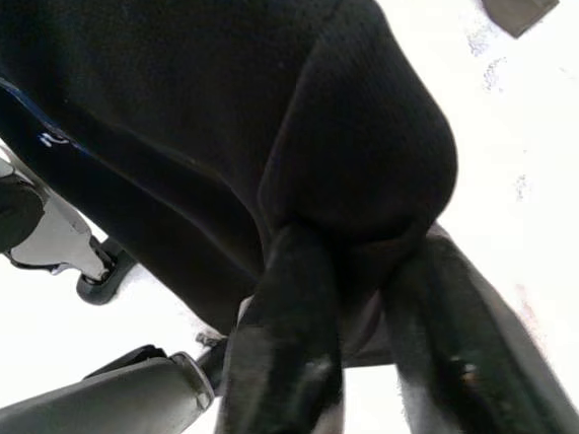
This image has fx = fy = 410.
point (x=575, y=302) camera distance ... 718 mm
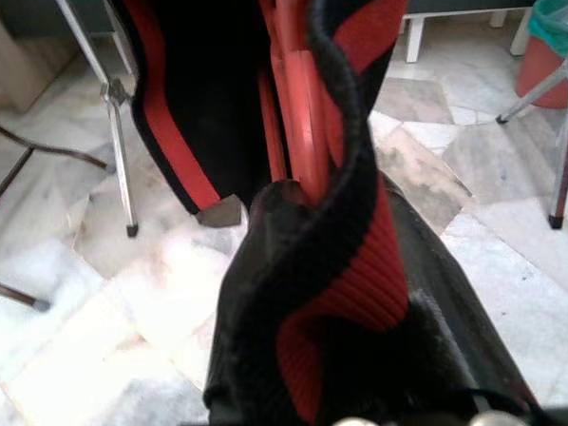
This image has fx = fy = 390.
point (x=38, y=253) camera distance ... 1047 mm
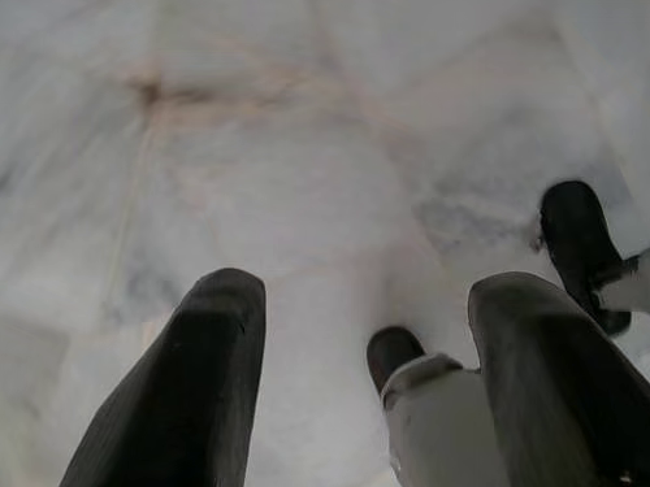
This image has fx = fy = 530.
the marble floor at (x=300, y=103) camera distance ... 654 mm
